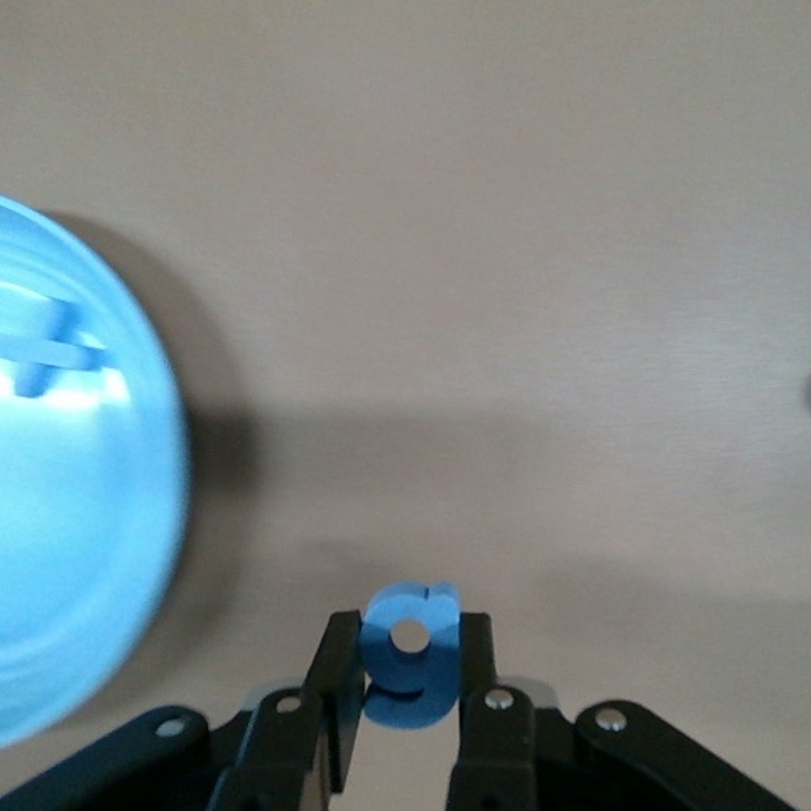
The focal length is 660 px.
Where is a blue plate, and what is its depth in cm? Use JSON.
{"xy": [49, 485], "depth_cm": 23.3}
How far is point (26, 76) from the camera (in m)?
0.241
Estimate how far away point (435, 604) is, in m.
0.147
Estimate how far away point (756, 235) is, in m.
0.223
